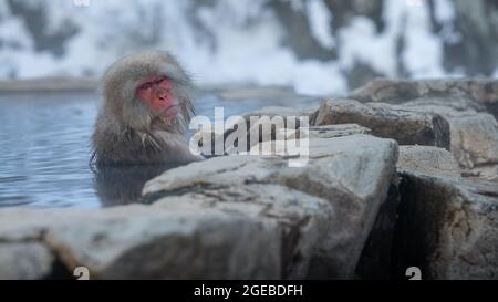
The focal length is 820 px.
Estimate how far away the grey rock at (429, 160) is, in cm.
434.8
